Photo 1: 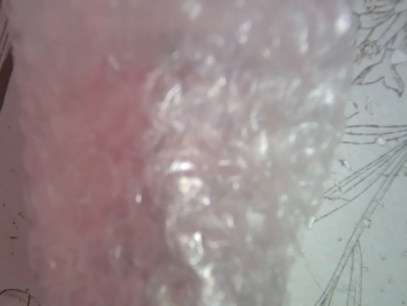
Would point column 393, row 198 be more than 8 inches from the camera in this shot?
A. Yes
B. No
B. No
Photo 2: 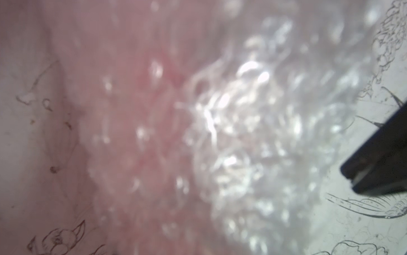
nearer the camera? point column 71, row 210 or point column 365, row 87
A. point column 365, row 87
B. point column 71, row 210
B. point column 71, row 210
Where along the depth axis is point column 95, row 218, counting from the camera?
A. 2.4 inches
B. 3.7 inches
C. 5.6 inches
B. 3.7 inches
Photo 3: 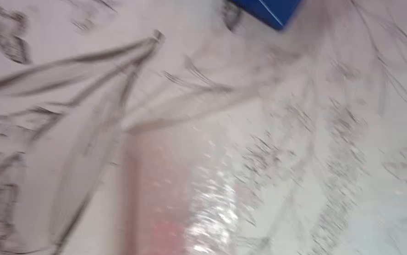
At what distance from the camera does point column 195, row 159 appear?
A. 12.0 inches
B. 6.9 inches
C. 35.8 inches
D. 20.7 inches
A. 12.0 inches
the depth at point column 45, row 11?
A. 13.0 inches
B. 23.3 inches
A. 13.0 inches
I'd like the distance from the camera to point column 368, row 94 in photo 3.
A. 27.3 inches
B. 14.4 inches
B. 14.4 inches
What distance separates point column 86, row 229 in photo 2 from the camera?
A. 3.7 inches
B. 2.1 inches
A. 3.7 inches
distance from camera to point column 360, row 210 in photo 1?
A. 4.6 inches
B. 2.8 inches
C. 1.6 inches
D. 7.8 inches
A. 4.6 inches
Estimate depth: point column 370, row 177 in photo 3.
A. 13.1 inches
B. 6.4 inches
A. 13.1 inches
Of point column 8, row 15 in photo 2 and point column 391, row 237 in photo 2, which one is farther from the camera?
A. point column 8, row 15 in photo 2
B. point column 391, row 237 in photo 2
B. point column 391, row 237 in photo 2
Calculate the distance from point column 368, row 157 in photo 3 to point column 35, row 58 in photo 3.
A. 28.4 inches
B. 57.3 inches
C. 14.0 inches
C. 14.0 inches
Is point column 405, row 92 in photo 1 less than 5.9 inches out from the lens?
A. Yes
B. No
A. Yes
